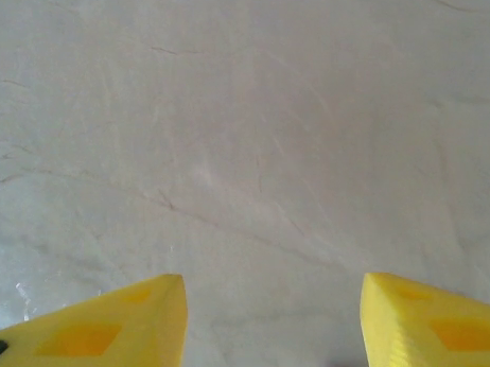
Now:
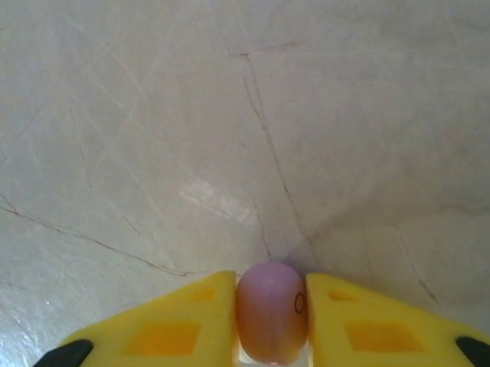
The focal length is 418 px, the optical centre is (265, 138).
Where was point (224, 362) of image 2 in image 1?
on the gripper
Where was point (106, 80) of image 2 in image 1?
[298, 107]
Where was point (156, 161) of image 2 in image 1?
[333, 176]
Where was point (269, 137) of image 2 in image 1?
[445, 166]
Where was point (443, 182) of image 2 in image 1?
out of view
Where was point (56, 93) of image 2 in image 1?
[243, 112]
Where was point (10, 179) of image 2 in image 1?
[172, 179]
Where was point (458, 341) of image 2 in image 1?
on the gripper
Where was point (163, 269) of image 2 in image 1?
[319, 262]
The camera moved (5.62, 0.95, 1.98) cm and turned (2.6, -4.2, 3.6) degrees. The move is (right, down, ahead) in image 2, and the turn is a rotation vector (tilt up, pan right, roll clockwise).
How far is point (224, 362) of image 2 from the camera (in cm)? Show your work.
Match in image 1: it moves with the camera, so can't triangulate
Depth ≈ 6.3 cm
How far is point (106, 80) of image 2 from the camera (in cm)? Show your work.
Match in image 1: (298, 107)
Lens distortion: small
Without the rotation = (298, 107) rotated by (-2.6, 4.2, -3.6) degrees = (327, 123)
Shift in x = 327 - 106 = 221 px
Pixels from centre = 327 - 265 = 62 px
Depth = (focal length · move right - pixels from centre · move ahead) / shift = (418 · 5.62 - 62 · 1.98) / 221 = (2349.16 - 122.76) / 221 = 2226.4 / 221 = 10.1 cm
